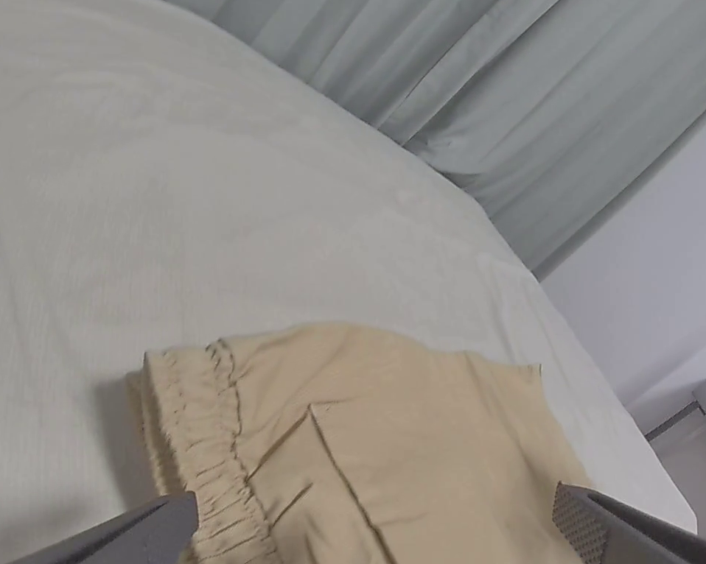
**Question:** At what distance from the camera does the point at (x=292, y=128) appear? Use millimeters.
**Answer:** 623 mm

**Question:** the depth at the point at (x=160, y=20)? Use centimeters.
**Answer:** 61.3 cm

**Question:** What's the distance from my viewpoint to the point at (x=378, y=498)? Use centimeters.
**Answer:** 16.0 cm

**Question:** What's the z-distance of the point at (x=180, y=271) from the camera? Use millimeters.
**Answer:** 237 mm

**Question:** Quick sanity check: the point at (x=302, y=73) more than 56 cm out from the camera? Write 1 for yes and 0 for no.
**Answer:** 1

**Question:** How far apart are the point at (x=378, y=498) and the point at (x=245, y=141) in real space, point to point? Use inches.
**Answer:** 16.7 in

